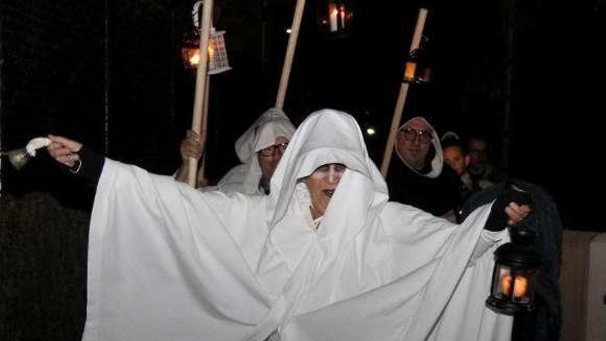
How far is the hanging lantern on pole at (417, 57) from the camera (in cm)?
578.1
